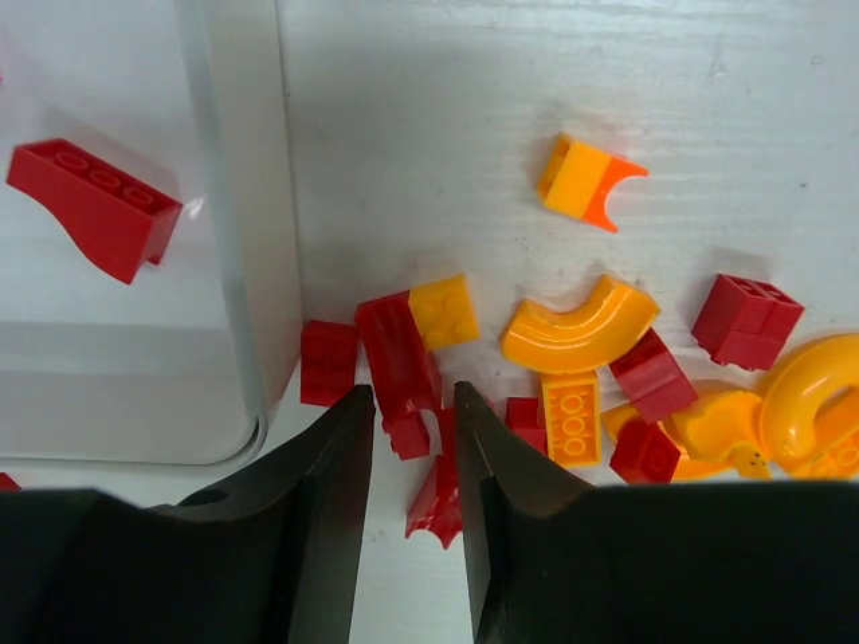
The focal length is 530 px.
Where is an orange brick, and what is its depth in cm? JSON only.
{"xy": [571, 396], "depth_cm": 15.0}
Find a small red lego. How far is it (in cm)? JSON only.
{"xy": [121, 222], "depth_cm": 12.1}
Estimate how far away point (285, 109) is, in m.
0.126
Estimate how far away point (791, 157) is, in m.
0.130
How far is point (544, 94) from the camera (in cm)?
12.5
